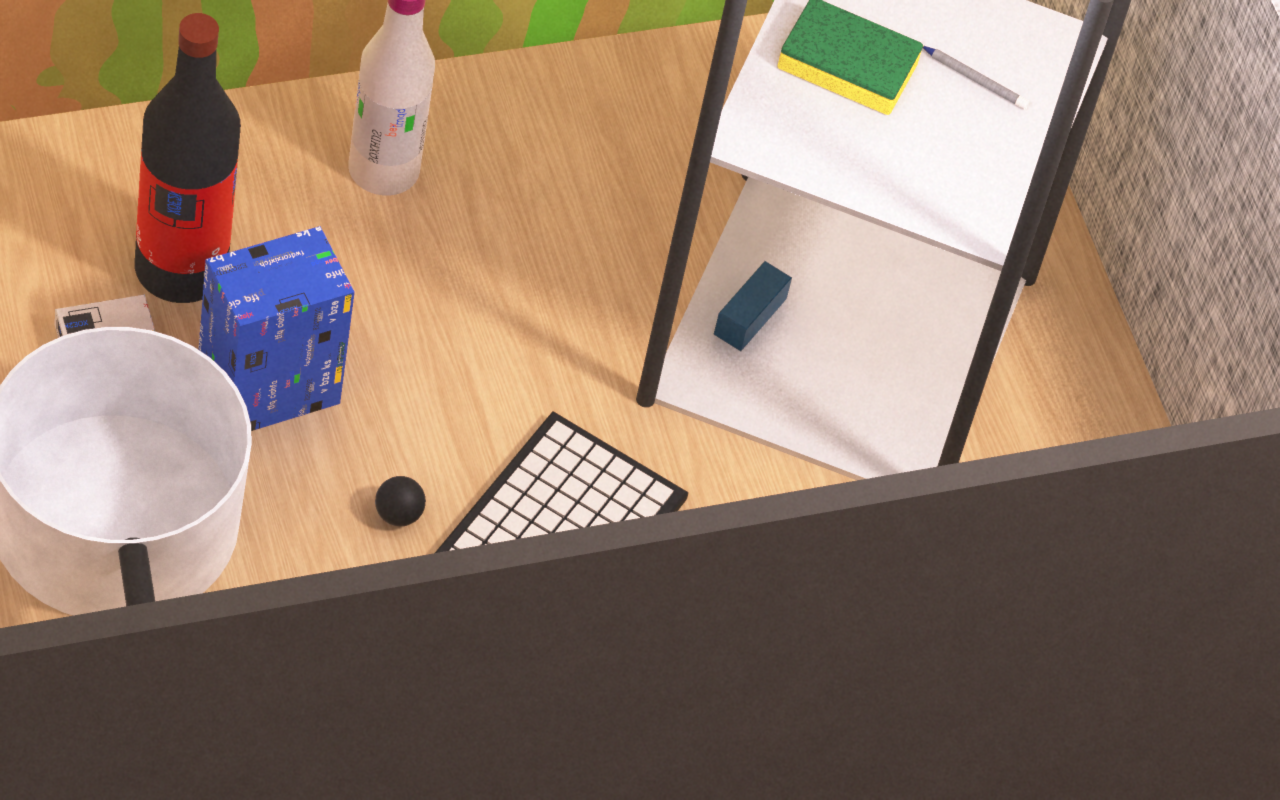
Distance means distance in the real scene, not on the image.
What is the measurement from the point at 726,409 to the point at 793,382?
0.06m

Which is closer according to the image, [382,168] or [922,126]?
[922,126]

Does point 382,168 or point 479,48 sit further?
point 479,48

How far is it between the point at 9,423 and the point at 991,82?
0.80m

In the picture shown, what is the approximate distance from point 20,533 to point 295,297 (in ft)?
0.91

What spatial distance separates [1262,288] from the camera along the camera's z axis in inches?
133.04

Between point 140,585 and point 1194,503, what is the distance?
790 mm

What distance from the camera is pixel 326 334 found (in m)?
3.41

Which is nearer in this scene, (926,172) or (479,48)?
(926,172)

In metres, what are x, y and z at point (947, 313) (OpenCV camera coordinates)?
(0.255, -0.072, 3.628)

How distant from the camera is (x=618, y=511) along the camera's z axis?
11.348ft

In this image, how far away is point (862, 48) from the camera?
3.33m

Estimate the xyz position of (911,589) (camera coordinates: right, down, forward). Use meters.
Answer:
(0.185, 0.129, 2.982)

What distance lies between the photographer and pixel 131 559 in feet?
10.68

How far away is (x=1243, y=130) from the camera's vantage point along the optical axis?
11.045 feet

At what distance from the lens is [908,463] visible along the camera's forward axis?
11.597ft

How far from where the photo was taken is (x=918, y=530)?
9.573 ft

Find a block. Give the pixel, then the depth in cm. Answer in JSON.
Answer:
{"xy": [752, 306], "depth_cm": 356.6}

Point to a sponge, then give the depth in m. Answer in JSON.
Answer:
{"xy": [850, 55], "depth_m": 3.326}
